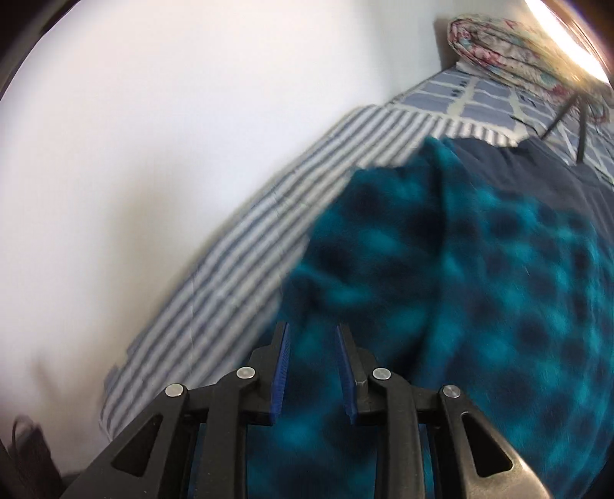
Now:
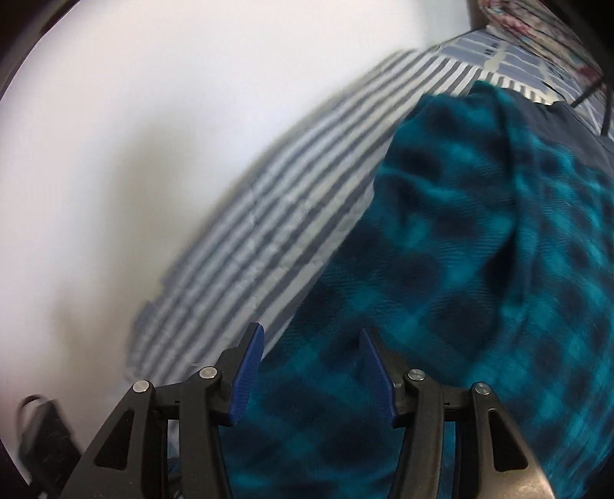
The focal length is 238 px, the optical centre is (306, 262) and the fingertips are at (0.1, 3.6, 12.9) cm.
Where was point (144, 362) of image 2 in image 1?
[111, 418]
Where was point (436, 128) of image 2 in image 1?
[357, 214]
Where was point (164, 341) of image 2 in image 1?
[126, 404]
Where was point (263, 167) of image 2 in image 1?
[203, 258]
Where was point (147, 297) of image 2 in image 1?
[116, 363]
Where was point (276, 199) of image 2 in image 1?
[210, 292]
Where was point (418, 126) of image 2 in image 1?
[337, 215]
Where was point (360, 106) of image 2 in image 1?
[300, 183]
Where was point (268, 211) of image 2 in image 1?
[203, 303]
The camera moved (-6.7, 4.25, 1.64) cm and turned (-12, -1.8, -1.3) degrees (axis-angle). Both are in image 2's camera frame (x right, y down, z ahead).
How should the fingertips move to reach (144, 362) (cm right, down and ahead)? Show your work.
Same point in image 1: (111, 418)
Lens distortion: too large to triangulate
Depth by eye ≈ 22.3 cm
Right of the camera ≈ -20.0 cm
Down from the camera ≈ 12.3 cm
From the fingertips = (right, down, depth) − fingertips = (-20.0, 12.3, 22.3) − (0.1, 3.6, 12.9) = (-20.1, 8.7, 9.4) cm
Would closing now pinch that exact spot? no
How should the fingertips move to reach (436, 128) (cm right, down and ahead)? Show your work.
Same point in image 1: (357, 214)
Lens distortion: too large to triangulate
Depth by eye ≈ 17.0 cm
Right of the camera ≈ 12.1 cm
Down from the camera ≈ -12.4 cm
From the fingertips = (right, down, depth) − fingertips = (12.1, -12.4, 17.0) − (0.1, 3.6, 12.9) = (12.0, -16.0, 4.1) cm
Would closing now pinch that exact spot? no
